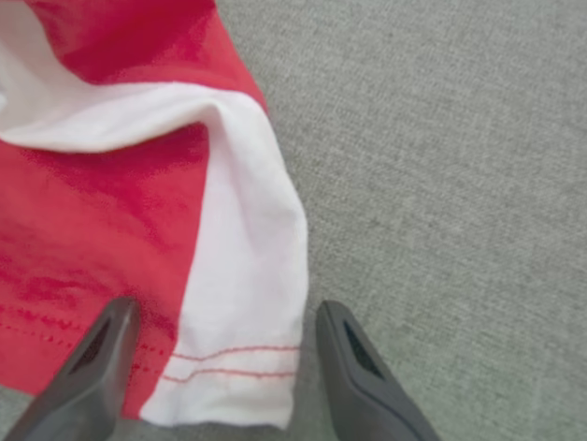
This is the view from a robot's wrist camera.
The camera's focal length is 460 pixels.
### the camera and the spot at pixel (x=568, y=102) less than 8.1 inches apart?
yes

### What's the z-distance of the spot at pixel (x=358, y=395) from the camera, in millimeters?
83 millimeters

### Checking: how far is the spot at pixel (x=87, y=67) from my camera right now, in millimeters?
119 millimeters

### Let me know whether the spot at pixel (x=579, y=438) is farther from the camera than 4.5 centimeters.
yes

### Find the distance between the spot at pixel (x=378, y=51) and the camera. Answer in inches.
5.9 inches

